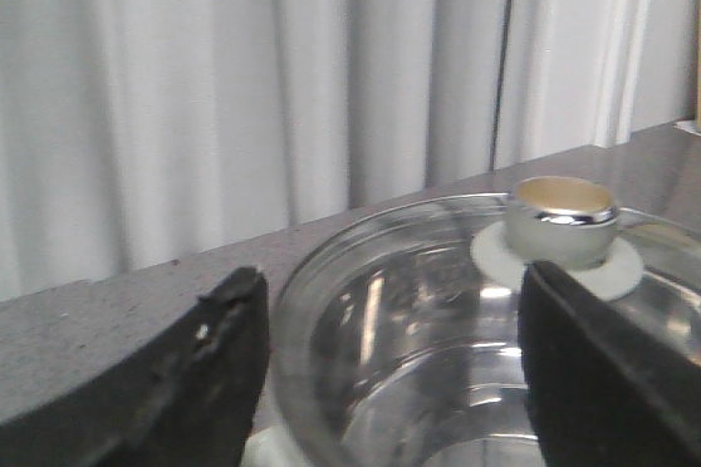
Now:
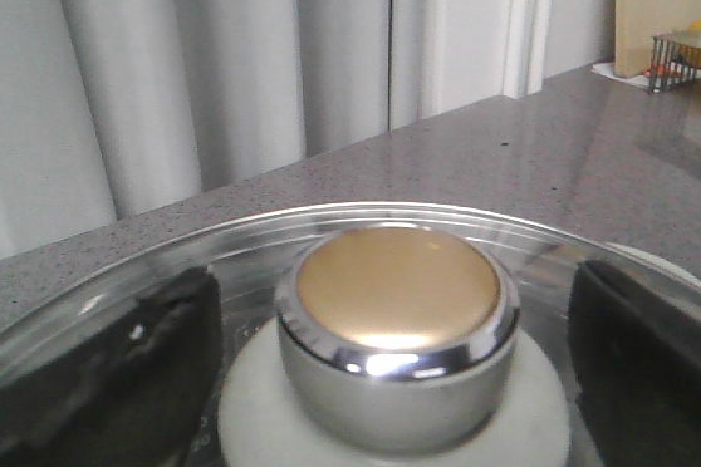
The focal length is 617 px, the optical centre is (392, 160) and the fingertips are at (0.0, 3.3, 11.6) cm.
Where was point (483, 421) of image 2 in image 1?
[600, 262]
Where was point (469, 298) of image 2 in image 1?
[595, 202]
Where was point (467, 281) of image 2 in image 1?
[594, 195]
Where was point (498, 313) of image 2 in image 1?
[608, 207]
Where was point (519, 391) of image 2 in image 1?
[617, 255]
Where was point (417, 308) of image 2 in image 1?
[572, 202]
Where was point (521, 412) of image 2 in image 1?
[618, 262]
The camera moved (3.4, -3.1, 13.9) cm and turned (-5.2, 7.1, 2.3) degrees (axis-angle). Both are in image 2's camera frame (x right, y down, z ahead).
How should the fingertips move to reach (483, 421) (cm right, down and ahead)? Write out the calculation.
Match in image 1: (600, 262)
Lens distortion: small
Corrected for the turn = (600, 262) rotated by (5.2, -7.1, -2.3) degrees = (519, 196)
Disparity in y = 196 - 421 = -225 px
Pixels from centre = 196 - 160 = 36 px
Depth = (focal length · move down - pixels from centre · move ahead) / disparity = (617 · (-3.1) - 36 · 13.9) / (-225) = (-1912.7 - 500.4) / (-225) = -2413.1 / (-225) = 10.7 cm
Right of the camera = (x - centre x) · depth / focal length = (483 - 392) · 10.7 / 617 = 1.6 cm
Down from the camera = (y - centre y) · depth / focal length = (421 - 160) · 10.7 / 617 = 4.5 cm
From the fingertips = (right, down, depth) - fingertips = (1.6, 4.5, 10.7) - (0.0, 3.3, 11.6) = (1.6, 1.2, -0.9) cm
Between the fingers? yes
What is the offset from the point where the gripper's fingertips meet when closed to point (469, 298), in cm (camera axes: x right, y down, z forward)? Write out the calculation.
Match in image 1: (595, 202)
Lens distortion: small
Corrected for the turn = (595, 202) rotated by (5.2, -7.1, -2.3) degrees = (513, 139)
Disparity in y = 139 - 298 = -159 px
Pixels from centre = 139 - 160 = -21 px
Depth = (focal length · move down - pixels from centre · move ahead) / disparity = (617 · (-3.1) - (-21) · 13.9) / (-159) = (-1912.7 - (-291.9)) / (-159) = -1620.8 / (-159) = 10.2 cm
Right of the camera = (x - centre x) · depth / focal length = (469 - 392) · 10.2 / 617 = 1.3 cm
Down from the camera = (y - centre y) · depth / focal length = (298 - 160) · 10.2 / 617 = 2.3 cm
From the fingertips = (right, down, depth) - fingertips = (1.3, 2.3, 10.2) - (0.0, 3.3, 11.6) = (1.3, -1.0, -1.4) cm
Between the fingers? maybe
